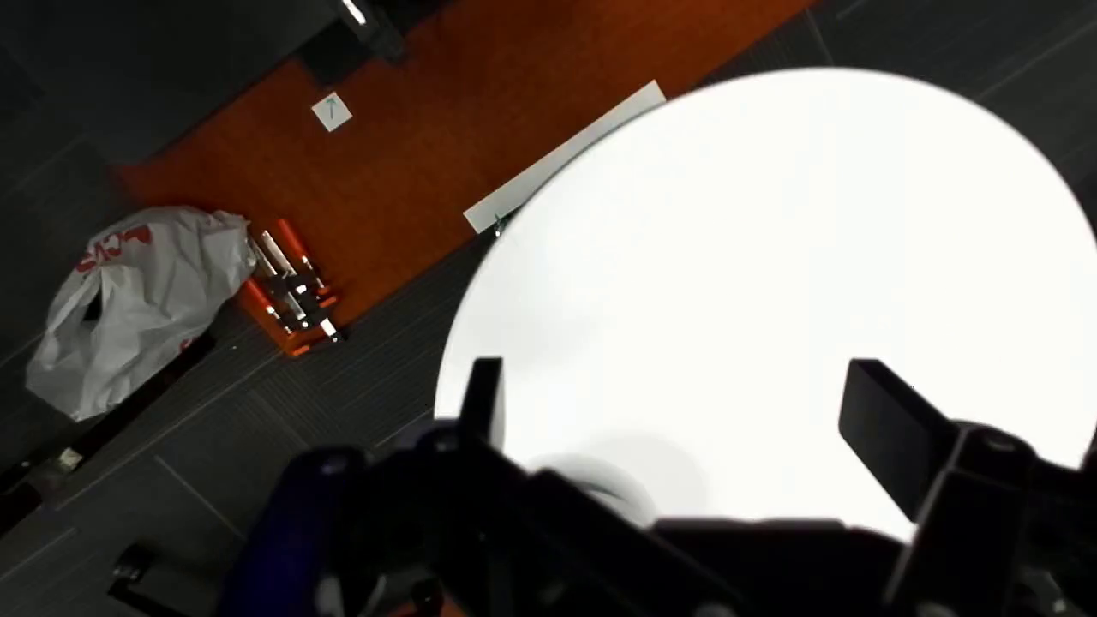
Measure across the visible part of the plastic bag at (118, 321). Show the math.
True span ≈ 38.4 cm
Endpoints: (51, 406), (205, 213)
Span in the image = √((205 - 51)² + (406 - 213)²) = 247 px
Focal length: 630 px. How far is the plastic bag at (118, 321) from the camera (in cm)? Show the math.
Depth = focal length × true span / span in the image = 630 × 38.4 / 247 = 97.9 cm
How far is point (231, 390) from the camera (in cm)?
124.6
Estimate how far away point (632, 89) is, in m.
1.170
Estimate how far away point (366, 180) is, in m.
1.166
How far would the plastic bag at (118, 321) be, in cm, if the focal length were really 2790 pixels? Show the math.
Depth = focal length × true span / span in the image = 2790 × 38.4 / 247 = 433.7 cm
